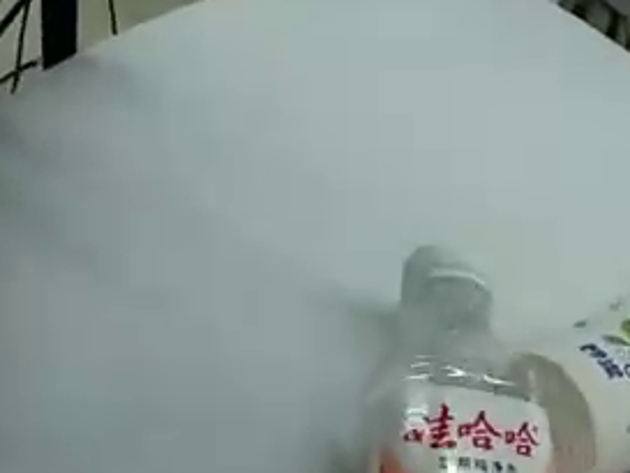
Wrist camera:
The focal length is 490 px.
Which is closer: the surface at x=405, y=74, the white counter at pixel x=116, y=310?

the white counter at pixel x=116, y=310

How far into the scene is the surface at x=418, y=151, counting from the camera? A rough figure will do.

29 cm

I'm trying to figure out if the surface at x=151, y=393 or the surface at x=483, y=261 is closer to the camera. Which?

the surface at x=151, y=393

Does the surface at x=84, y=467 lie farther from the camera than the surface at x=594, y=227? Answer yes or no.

no

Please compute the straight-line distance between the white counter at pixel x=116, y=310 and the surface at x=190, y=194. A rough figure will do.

7 cm

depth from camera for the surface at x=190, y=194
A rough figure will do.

22 cm

